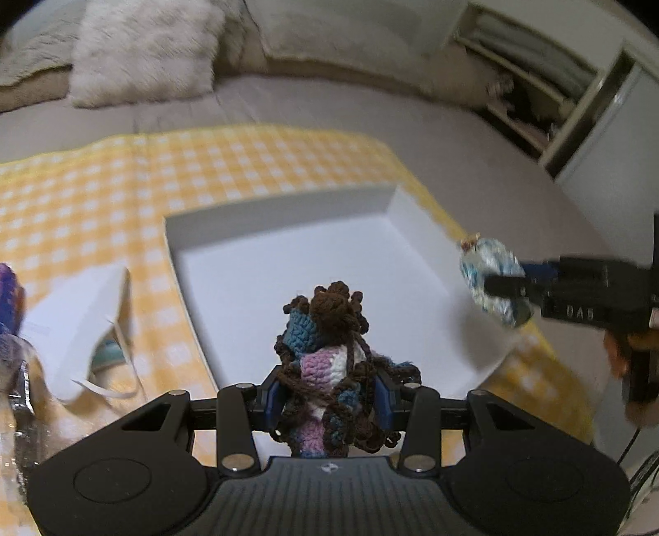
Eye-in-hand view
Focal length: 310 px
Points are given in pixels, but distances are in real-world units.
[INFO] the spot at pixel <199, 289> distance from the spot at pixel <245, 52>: 75 cm.
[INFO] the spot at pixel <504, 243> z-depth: 53 cm.
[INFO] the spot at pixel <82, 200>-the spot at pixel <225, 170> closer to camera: The spot at pixel <82, 200>.
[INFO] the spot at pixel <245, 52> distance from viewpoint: 61 cm.
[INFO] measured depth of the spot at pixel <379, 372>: 13 cm.
